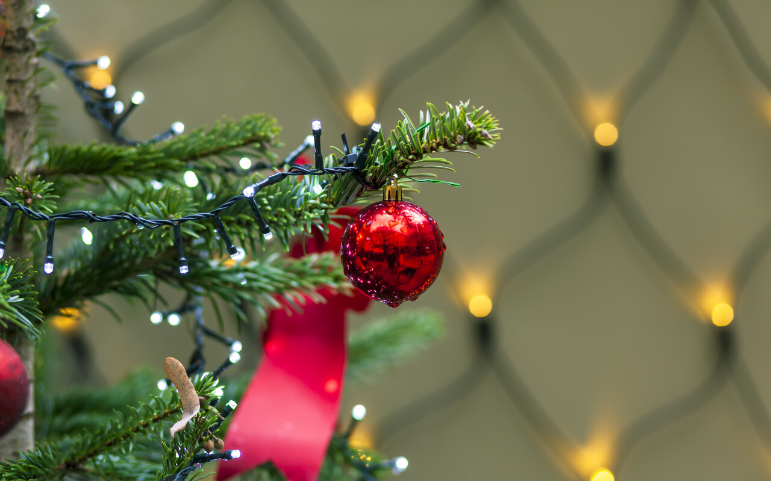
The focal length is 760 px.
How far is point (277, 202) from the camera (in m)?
0.47
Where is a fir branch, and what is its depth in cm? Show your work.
Position in the image: (164, 153)
Opposite edges: (34, 172), (279, 130)
Size in the image = √((279 − 34)² + (172 − 130)²) = 249 px
Actual size ≈ 17.3 cm
Depth = focal length × actual size / size in the image = 760 × 17.3 / 249 = 52.8 cm
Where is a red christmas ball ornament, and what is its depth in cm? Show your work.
Position in the image: (393, 250)
Opposite edges: (393, 185), (393, 307)
Size in the image = 307 − 185 = 122 px
Actual size ≈ 6.8 cm
Depth = focal length × actual size / size in the image = 760 × 6.8 / 122 = 42.4 cm
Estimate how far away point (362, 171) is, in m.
0.43
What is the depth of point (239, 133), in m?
0.55
